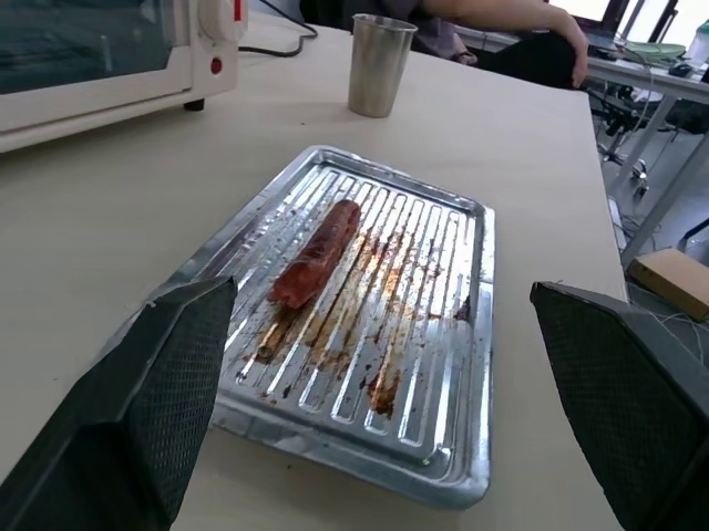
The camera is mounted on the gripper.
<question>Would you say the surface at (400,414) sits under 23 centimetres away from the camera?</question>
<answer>Yes.</answer>
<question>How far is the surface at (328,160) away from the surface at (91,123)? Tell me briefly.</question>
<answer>Around 15.8 centimetres.</answer>
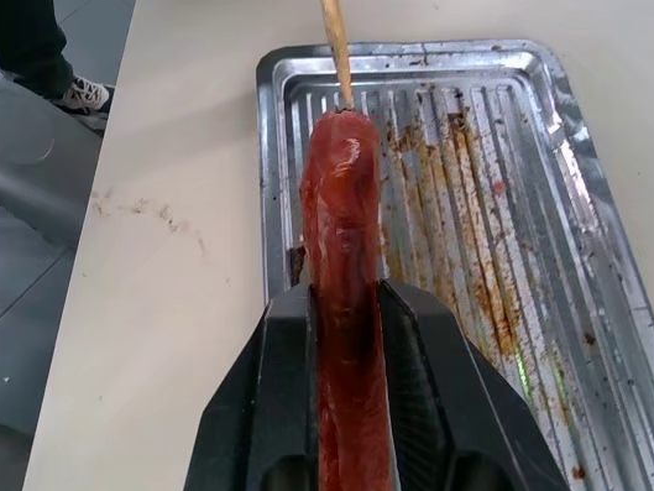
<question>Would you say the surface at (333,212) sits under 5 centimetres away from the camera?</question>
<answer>No.</answer>
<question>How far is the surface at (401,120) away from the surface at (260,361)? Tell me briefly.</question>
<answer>Around 17.8 centimetres.</answer>
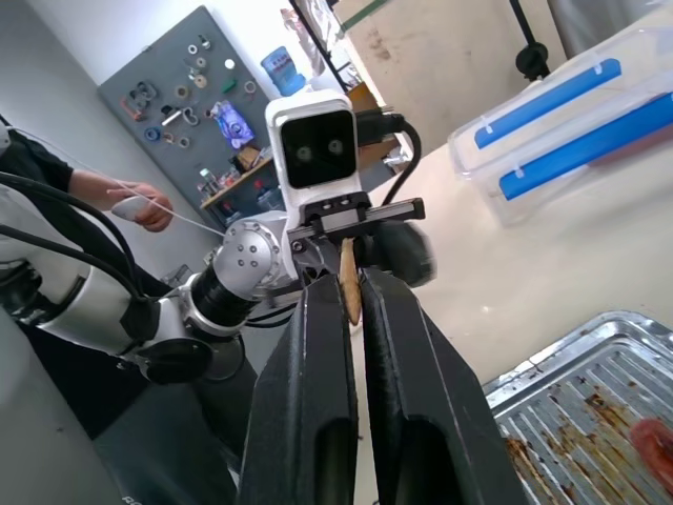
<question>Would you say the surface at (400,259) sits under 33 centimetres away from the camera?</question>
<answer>Yes.</answer>
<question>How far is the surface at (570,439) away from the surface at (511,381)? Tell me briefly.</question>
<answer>Around 4.2 centimetres.</answer>
